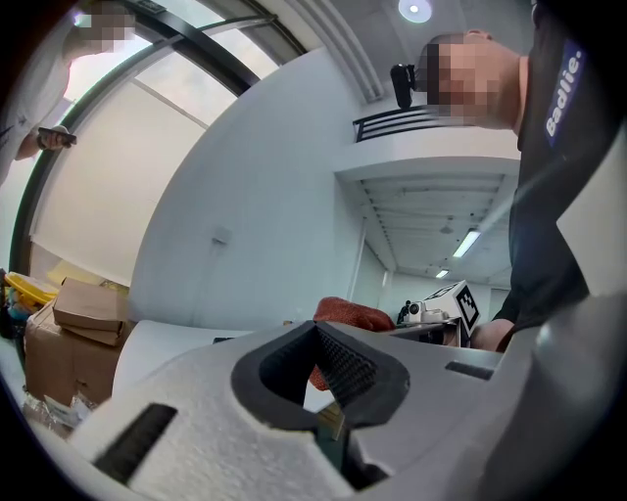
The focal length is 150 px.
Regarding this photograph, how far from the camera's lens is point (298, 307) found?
1.252m

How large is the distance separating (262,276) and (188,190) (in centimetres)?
67.0

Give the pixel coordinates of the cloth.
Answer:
(350, 316)

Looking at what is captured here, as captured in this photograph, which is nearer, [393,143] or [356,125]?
[393,143]

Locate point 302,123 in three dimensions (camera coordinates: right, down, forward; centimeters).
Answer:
(-11.7, -117.1, 112.4)

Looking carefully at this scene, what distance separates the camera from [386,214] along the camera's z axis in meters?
2.491

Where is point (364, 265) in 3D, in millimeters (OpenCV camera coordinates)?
(1120, 360, 3203)

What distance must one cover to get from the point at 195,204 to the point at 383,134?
2251mm

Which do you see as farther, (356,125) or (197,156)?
(356,125)

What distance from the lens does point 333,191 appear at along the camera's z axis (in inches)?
63.23

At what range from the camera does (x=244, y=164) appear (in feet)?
2.589

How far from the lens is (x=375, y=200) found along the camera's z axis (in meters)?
2.216

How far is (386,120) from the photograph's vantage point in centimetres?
159.3

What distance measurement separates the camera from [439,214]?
1.934 meters

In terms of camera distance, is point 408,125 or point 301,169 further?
point 408,125

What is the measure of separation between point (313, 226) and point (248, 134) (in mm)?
894

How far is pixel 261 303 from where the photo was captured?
95.7 cm

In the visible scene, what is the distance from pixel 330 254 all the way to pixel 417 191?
1.501 metres
